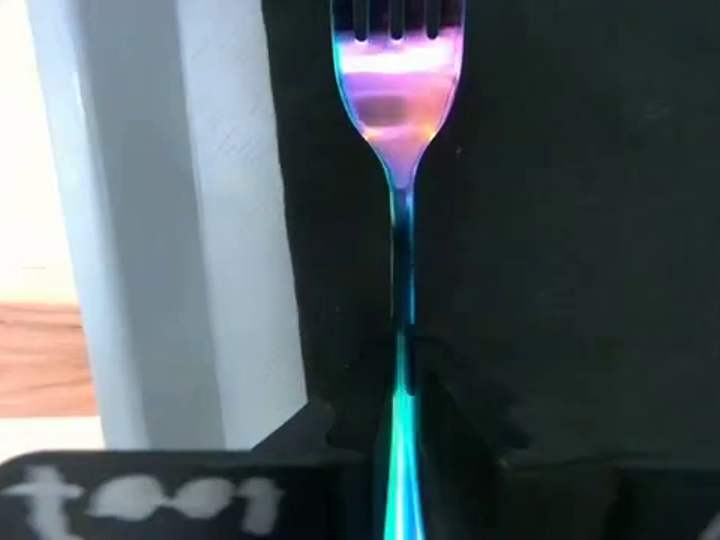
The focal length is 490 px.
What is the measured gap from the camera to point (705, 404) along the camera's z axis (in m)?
0.11

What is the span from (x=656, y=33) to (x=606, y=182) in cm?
3.1

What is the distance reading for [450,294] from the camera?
0.11 m

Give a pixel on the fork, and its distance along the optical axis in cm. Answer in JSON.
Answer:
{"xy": [396, 137], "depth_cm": 9.9}

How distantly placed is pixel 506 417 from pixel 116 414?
0.08 meters

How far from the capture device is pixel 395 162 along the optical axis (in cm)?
10.0

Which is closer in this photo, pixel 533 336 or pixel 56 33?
pixel 56 33

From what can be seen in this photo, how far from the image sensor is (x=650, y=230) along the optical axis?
0.346ft

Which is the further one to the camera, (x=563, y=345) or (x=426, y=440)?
(x=563, y=345)

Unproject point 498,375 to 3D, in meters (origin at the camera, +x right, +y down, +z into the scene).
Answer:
(0.033, 0.025, 0.114)

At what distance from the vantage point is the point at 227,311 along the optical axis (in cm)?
11.8

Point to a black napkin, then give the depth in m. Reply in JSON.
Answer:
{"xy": [599, 225], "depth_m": 0.106}

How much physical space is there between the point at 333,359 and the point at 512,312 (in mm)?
43

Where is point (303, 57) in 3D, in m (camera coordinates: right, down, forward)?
(-0.012, -0.046, 0.104)

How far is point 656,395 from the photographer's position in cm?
11.3

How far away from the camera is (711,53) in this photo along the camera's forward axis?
98mm

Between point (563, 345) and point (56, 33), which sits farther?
point (563, 345)

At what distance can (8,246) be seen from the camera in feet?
0.39

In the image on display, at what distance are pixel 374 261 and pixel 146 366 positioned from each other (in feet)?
0.19
